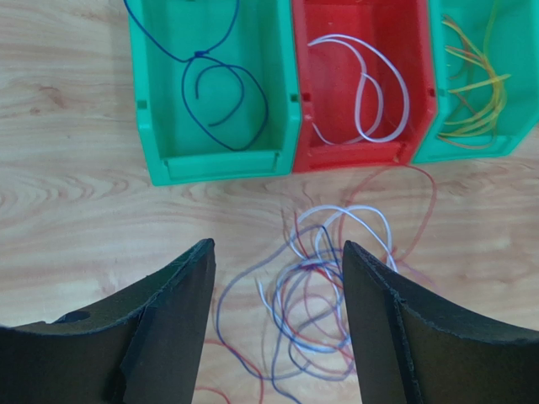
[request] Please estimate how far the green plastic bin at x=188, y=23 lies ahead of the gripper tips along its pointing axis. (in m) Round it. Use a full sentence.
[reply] Measured along the approach axis, the fingertips are short of the green plastic bin at x=188, y=23 by 0.26 m.
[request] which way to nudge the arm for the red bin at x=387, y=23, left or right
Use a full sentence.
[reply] Relative to my fingers, the red bin at x=387, y=23 is on my right.
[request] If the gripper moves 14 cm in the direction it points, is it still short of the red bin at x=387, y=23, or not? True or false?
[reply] True
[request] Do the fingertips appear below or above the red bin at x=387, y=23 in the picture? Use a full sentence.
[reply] The fingertips appear below the red bin at x=387, y=23 in the picture.
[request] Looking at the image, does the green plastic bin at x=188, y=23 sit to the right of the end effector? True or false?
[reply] False
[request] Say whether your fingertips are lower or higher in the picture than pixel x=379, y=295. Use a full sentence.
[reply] The fingertips are higher in the picture.
